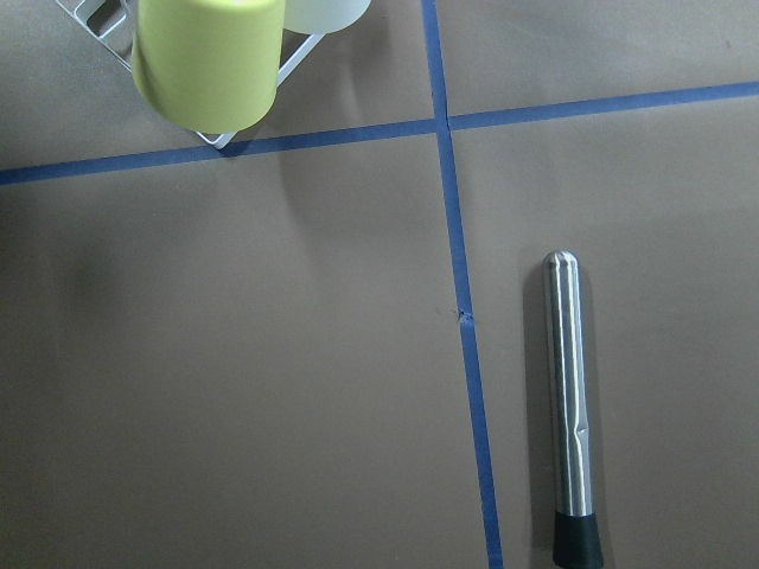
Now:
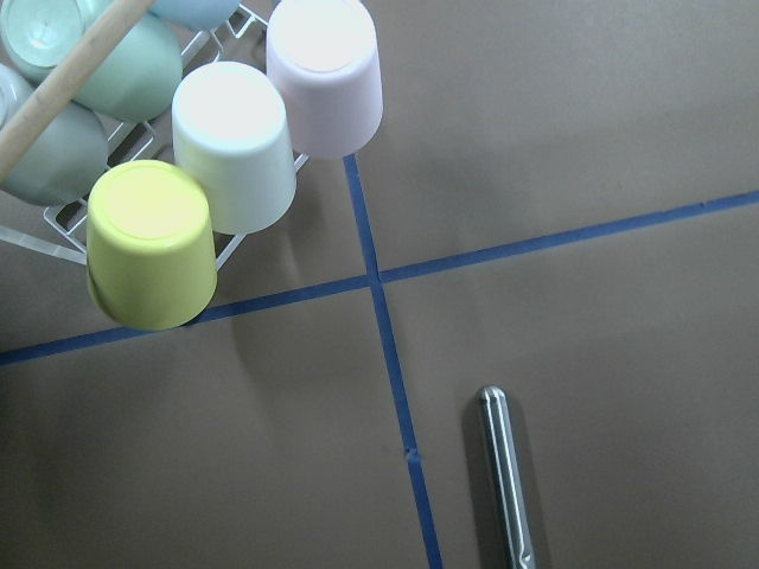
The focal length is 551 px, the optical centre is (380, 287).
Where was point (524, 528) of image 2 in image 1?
[582, 400]
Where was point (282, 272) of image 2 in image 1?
[340, 106]
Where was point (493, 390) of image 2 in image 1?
[564, 254]
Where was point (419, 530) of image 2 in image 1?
[465, 396]
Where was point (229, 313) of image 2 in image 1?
[278, 147]
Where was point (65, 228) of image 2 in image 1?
[100, 33]
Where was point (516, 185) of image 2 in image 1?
[613, 32]
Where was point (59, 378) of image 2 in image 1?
[88, 201]
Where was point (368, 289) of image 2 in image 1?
[434, 135]
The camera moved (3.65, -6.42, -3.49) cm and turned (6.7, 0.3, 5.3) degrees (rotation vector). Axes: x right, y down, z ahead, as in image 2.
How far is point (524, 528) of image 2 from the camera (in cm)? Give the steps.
Same point in image 1: (582, 400)
Lens distortion: small
Without the rotation = (582, 400) rotated by (-6.7, -0.3, -5.3) degrees = (598, 449)
Parallax in y = 449 - 528 = -79 px
Pixels from centre = 449 - 287 = 162 px
Depth = (focal length * move down - pixels from centre * move ahead) / parallax = (551 * (-6.42) - 162 * (-3.49)) / (-79) = (-3537.42 - (-565.38)) / (-79) = -2972.04 / (-79) = 37.6 cm
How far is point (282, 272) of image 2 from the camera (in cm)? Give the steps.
Same point in image 1: (340, 106)
Lens distortion: small
Without the rotation = (340, 106) rotated by (-6.7, -0.3, -5.3) degrees = (325, 179)
Parallax in y = 179 - 272 = -93 px
Pixels from centre = 179 - 287 = -108 px
Depth = (focal length * move down - pixels from centre * move ahead) / parallax = (551 * (-6.42) - (-108) * (-3.49)) / (-93) = (-3537.42 - 376.92) / (-93) = -3914.34 / (-93) = 42.1 cm
